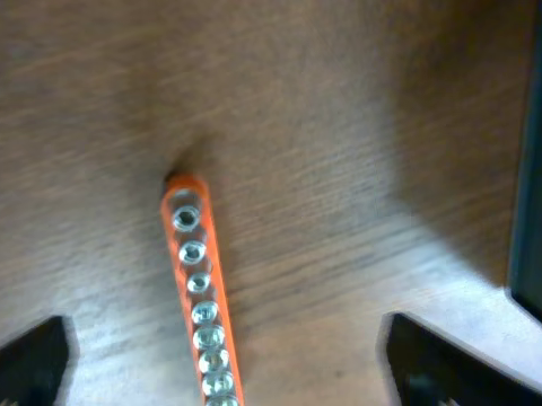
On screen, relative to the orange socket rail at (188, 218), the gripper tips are lower.
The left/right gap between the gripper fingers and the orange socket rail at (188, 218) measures 1.3 centimetres left.
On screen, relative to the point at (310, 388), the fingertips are higher.
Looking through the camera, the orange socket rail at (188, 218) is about 11.8 centimetres away.
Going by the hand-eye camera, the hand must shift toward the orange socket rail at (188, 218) up.
